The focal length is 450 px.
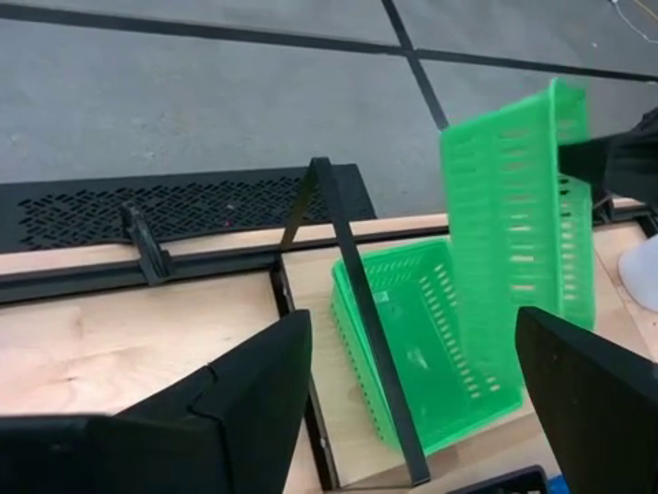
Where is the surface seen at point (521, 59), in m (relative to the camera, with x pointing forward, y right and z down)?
(2.538, 1.144, -1.113)

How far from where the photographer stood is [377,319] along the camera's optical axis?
25.2cm

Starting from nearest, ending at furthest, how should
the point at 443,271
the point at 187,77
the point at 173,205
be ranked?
the point at 443,271
the point at 173,205
the point at 187,77

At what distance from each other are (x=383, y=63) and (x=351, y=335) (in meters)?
1.981

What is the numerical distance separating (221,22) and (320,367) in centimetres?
185.0

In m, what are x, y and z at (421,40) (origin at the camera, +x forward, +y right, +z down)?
(2.297, 0.488, -1.083)

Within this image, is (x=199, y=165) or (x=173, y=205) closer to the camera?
(x=173, y=205)

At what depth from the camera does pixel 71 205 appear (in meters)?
0.713

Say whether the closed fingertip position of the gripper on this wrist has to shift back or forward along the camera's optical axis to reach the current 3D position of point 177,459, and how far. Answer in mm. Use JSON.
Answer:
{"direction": "back", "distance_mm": 58}

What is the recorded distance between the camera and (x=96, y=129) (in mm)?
1437

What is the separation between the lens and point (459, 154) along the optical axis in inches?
10.18

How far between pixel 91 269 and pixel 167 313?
0.228ft

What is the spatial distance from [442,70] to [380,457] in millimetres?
2213

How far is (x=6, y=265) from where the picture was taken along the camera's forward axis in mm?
371

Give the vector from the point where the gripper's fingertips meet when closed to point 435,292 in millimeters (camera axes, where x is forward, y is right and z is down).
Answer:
(288, 76, 21)

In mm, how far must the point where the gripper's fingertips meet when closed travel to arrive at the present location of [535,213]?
156

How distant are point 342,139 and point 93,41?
0.912 metres

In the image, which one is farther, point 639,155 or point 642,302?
point 642,302

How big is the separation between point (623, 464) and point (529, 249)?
18.8cm

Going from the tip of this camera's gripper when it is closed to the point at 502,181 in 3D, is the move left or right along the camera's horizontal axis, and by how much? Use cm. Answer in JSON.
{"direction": "right", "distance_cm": 7.6}

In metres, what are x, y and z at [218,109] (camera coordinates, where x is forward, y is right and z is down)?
(1.624, -0.387, -0.489)

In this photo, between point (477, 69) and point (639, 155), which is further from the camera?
point (477, 69)

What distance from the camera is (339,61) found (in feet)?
6.478

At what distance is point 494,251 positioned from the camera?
0.256m

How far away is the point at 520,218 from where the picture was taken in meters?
0.237

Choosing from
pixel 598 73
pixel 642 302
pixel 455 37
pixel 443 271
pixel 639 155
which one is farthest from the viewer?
pixel 598 73

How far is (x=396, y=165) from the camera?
5.829ft
